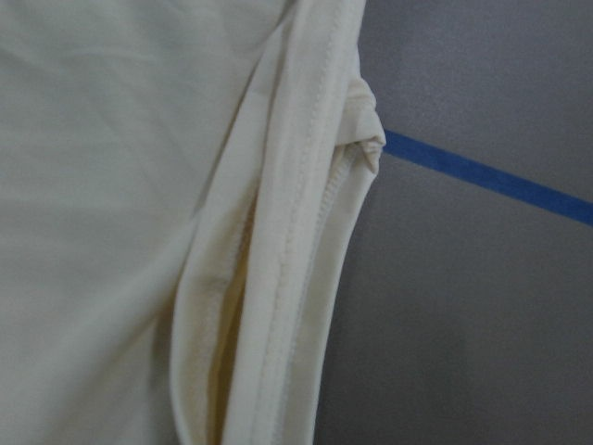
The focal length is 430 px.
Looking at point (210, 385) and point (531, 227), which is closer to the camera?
point (210, 385)

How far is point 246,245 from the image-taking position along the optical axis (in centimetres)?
15.5

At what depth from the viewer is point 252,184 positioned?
15.9 cm

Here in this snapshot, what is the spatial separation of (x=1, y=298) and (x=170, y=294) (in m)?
0.057

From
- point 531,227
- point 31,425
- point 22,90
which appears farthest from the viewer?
point 531,227

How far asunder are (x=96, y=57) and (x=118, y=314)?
0.099 metres

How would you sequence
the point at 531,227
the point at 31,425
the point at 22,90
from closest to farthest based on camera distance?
the point at 31,425 → the point at 22,90 → the point at 531,227

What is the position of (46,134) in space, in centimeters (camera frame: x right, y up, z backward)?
(-9.3, 3.2, -15.9)

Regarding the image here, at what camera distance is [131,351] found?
0.145 meters

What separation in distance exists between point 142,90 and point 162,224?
5.4cm

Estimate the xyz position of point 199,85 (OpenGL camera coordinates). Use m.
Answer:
(-0.039, 0.054, -0.170)

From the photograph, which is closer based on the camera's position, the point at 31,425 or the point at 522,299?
the point at 31,425

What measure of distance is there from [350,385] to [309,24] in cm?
14.0

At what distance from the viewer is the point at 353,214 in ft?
0.552

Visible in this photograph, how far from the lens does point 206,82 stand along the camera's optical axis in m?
0.170

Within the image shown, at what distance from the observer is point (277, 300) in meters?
0.149

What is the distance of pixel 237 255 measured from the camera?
15.4cm

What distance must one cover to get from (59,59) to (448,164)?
160mm

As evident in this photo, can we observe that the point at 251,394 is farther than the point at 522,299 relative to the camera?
No

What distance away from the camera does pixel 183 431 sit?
5.53 inches

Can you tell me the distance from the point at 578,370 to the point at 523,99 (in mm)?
117

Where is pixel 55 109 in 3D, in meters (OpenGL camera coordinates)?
(-0.091, 0.042, -0.161)

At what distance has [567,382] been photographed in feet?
0.563
